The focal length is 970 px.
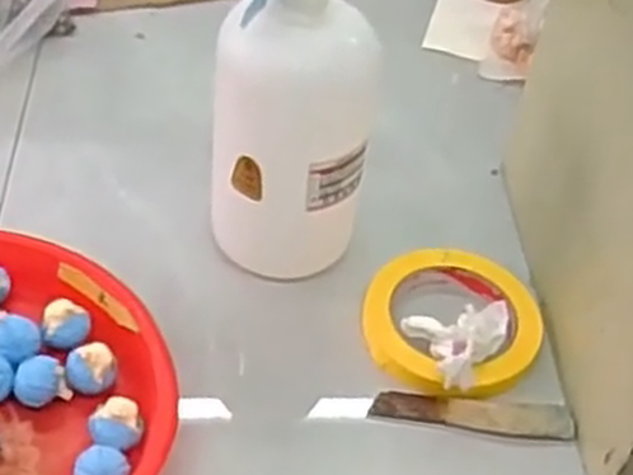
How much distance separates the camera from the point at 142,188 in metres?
0.683

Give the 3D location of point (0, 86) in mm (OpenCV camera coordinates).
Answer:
(-236, -113, 732)

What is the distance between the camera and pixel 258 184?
0.569 meters

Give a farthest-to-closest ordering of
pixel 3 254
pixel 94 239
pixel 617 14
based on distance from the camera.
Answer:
pixel 94 239, pixel 3 254, pixel 617 14

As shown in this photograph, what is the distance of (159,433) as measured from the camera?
507 mm

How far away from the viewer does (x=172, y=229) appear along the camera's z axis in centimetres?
65.6

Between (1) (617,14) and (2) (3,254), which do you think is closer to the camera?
(1) (617,14)

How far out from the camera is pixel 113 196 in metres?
0.674

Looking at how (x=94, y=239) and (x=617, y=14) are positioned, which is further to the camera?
(x=94, y=239)

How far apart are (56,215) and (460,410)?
297 millimetres

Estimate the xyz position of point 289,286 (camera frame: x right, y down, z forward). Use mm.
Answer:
(-17, 31, 627)

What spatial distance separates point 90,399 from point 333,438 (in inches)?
5.38

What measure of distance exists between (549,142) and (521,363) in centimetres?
14.4

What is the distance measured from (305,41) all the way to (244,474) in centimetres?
23.7

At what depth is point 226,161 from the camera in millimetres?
573

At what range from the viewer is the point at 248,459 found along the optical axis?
0.535 meters

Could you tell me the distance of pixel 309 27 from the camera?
0.522 metres

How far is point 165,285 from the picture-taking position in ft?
2.037

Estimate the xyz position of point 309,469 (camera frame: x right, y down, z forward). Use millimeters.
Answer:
(-4, 126, 531)

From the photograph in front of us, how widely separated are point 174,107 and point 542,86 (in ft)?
0.929

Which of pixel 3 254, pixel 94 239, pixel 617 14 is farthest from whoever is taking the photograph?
pixel 94 239

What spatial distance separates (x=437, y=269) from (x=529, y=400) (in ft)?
0.338
